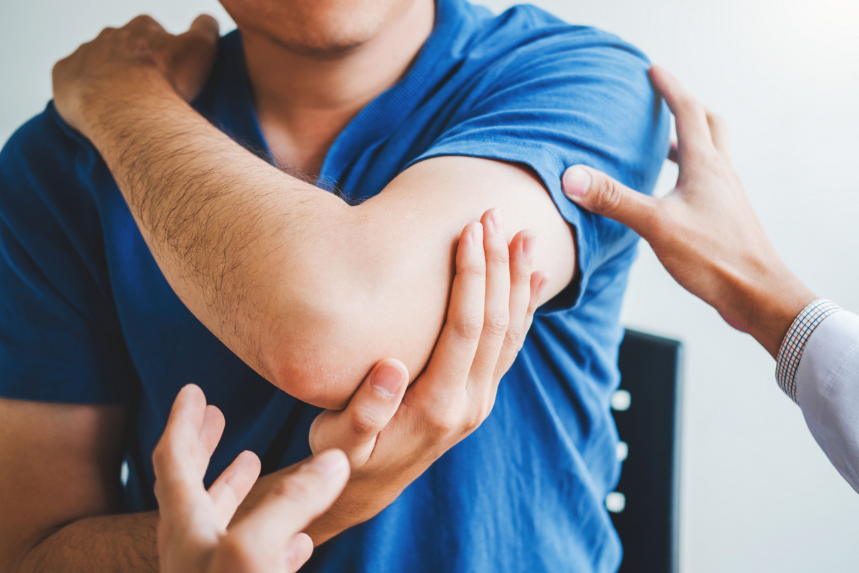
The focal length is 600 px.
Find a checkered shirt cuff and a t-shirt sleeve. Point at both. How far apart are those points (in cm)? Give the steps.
Checkered shirt cuff: pixel (799, 343), depth ≈ 42.0 cm
T-shirt sleeve: pixel (568, 128), depth ≈ 36.3 cm
Offset across the image ≈ 22.4 cm
Depth offset = 42.0 − 36.3 = 5.7 cm
Distance = √(offset across the image² + depth offset²) = √(22.4² + 5.7²) = 23.1 cm
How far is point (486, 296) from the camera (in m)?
0.30
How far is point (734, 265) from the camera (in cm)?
41.7
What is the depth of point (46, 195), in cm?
47.8
